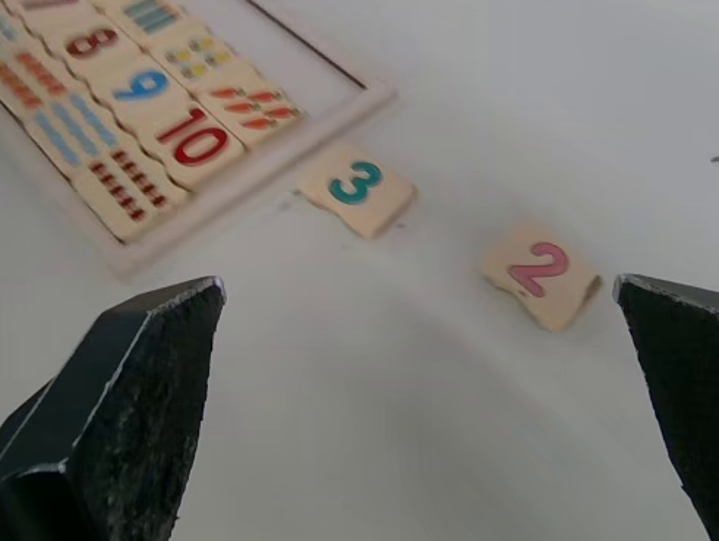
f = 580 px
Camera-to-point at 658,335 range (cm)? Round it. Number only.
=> 9
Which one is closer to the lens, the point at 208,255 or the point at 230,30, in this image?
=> point at 208,255
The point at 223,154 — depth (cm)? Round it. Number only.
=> 21
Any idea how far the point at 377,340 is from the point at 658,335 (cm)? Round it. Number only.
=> 10
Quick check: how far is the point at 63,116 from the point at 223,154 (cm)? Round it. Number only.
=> 7
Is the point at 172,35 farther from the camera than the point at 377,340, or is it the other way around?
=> point at 172,35
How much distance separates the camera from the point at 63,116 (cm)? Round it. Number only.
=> 22
